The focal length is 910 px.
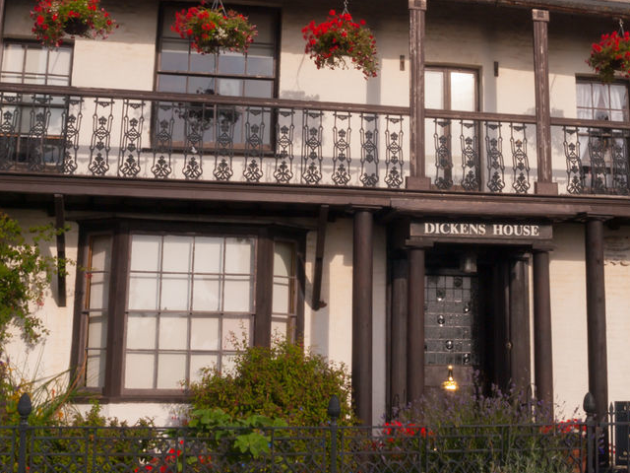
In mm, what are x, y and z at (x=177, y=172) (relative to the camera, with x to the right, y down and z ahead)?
(-1721, -816, 11895)

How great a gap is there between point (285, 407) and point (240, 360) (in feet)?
3.12

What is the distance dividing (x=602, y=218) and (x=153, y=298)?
19.0 feet

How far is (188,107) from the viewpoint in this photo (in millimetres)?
11490

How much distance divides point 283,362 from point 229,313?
1287mm

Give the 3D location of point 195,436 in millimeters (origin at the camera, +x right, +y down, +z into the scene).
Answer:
(-906, 1537, 7345)

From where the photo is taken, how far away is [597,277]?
11.4 meters

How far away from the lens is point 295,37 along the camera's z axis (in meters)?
12.5

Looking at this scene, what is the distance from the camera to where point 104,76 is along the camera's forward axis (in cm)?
1231

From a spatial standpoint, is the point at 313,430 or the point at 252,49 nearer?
the point at 313,430

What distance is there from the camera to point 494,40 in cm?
1285

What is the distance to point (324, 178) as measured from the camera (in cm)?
1182

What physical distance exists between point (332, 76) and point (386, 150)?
1564mm

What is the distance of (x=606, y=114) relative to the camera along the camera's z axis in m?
13.0

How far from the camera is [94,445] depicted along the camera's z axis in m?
7.39

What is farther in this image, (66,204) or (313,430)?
(66,204)

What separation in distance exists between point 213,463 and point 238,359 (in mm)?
4126

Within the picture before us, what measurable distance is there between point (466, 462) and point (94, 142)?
6316mm

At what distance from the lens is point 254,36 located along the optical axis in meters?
12.4

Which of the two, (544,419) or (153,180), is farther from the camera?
(153,180)

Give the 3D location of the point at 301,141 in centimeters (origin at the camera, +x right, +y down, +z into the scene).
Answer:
(-16, -123, 1188)
